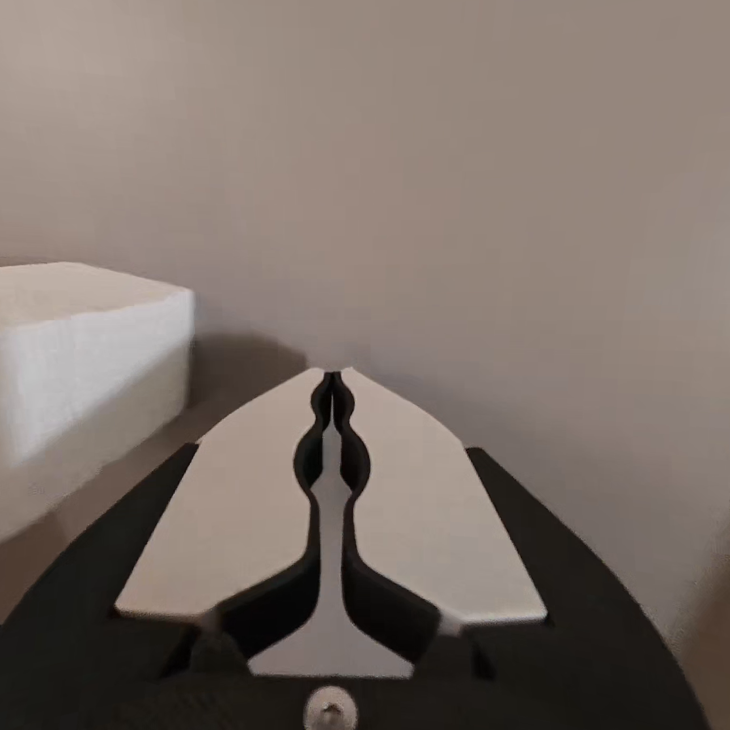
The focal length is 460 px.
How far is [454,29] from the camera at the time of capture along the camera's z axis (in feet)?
0.43

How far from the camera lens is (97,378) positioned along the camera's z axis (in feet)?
0.38

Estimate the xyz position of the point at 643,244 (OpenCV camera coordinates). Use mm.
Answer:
(77, -32, 137)

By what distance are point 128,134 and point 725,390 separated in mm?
200

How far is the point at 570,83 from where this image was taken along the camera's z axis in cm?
12.9

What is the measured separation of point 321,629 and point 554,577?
0.520ft

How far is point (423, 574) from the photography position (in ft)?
0.23

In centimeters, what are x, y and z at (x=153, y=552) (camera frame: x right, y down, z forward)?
(-3.4, 3.0, 6.8)

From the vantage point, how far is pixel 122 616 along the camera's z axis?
0.194 feet

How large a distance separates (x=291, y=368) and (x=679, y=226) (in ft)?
0.40

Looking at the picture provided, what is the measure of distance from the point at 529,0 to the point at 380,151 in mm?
49

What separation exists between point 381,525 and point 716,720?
0.20 meters

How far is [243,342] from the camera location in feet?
0.53

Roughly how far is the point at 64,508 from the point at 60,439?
122 mm

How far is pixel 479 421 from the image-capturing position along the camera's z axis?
0.518 ft

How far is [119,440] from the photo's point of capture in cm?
13.1

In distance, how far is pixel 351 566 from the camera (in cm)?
7.1

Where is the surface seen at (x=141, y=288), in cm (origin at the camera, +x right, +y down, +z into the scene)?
(-7.3, -2.4, 14.4)
